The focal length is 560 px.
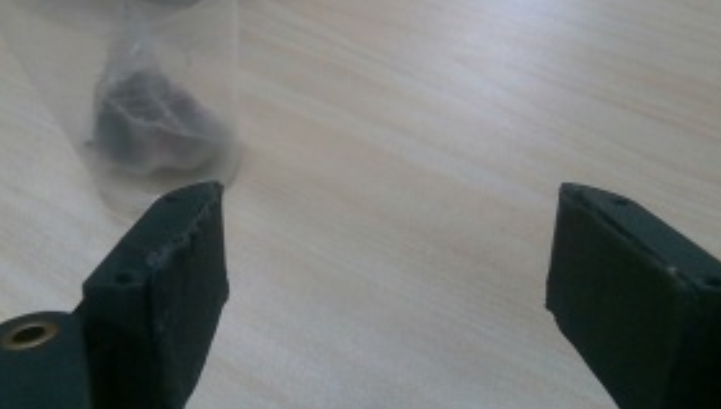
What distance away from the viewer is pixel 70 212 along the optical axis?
177mm

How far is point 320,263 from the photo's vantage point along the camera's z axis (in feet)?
0.57

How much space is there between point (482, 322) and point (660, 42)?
0.557 ft

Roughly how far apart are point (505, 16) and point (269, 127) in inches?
5.00

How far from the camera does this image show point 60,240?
170mm

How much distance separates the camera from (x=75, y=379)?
2.23 inches

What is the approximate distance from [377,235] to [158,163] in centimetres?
7.2

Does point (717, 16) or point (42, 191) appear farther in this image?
point (717, 16)

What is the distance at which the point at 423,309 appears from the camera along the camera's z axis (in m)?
0.17

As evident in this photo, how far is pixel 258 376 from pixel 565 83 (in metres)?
0.17

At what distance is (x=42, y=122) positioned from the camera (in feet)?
0.65

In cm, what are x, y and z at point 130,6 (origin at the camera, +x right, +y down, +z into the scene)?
(-5.4, -4.6, 12.5)

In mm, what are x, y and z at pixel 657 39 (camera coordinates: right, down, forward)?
(134, -75, 254)

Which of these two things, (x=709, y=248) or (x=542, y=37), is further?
(x=542, y=37)

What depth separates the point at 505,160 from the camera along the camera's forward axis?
20.4cm

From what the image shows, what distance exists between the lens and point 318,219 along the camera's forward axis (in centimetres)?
18.3

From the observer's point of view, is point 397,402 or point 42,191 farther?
point 42,191

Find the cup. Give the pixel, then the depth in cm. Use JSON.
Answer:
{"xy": [119, 37], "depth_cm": 13.1}
